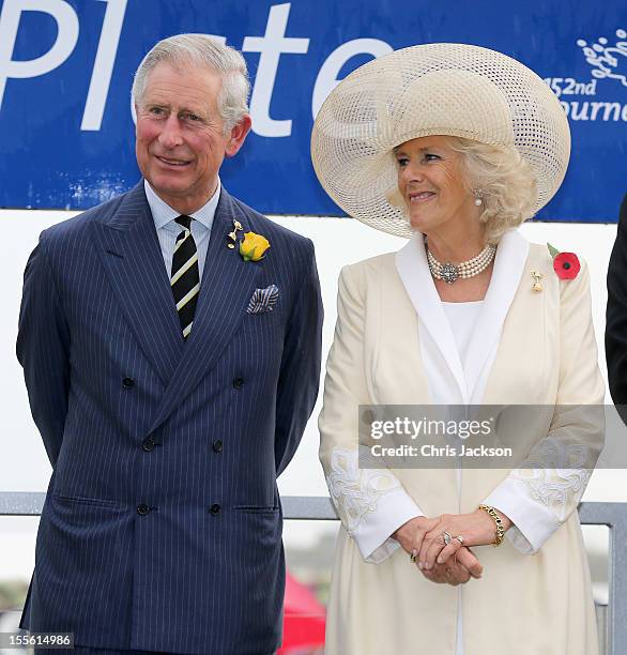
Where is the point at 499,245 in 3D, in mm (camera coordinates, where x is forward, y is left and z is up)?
(6957, -476, 210)

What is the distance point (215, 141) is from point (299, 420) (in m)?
0.99

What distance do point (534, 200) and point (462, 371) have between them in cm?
65

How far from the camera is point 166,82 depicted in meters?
6.89

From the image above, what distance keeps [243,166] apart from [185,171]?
7.03ft

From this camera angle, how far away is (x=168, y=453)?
21.4ft

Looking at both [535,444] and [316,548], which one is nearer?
[535,444]

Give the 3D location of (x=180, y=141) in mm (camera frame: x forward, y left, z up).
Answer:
(6855, 337, 469)

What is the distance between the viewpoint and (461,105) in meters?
6.76

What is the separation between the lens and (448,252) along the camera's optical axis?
6961 mm

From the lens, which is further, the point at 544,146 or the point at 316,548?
the point at 316,548

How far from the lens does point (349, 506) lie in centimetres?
660

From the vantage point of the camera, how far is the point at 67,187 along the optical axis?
8.98 meters

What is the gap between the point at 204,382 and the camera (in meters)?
6.63

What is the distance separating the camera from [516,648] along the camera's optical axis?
6.43 meters

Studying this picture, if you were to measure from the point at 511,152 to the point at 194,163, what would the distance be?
32.0 inches

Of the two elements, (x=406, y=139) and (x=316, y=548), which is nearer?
(x=406, y=139)

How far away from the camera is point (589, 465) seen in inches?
258

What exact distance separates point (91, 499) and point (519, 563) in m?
1.05

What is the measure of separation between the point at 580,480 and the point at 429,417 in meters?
0.42

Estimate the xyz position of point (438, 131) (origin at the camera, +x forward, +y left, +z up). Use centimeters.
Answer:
(681, -31, 49)
